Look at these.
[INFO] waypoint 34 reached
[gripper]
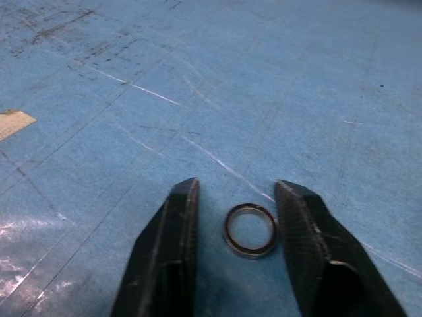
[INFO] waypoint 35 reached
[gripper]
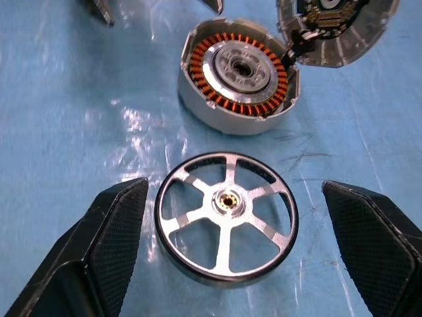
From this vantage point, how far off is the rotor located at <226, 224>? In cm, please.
14.5 cm.
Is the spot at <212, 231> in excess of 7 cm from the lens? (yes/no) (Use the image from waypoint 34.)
Yes.
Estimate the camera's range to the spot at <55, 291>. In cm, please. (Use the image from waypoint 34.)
7.9 cm.
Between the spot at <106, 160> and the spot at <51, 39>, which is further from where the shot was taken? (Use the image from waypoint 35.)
The spot at <51, 39>.
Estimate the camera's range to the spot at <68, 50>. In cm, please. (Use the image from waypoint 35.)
19.9 cm.
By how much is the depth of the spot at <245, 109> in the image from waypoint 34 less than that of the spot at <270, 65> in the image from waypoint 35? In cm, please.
6.2 cm.
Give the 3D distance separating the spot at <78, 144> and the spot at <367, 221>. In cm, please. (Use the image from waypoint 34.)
12.3 cm.
